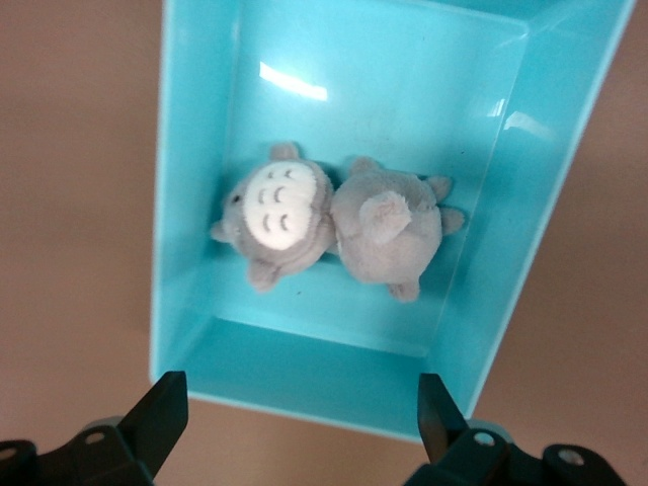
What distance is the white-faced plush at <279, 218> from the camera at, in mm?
Depth: 275 mm.
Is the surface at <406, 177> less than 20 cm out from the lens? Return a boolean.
False
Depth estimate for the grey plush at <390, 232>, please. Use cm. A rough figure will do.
Maybe 25 cm.
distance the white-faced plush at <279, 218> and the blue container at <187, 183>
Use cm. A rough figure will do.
Somewhere around 7 cm.
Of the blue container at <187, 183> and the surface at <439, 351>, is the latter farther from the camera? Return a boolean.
True
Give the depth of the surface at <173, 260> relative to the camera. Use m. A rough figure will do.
0.29 m.
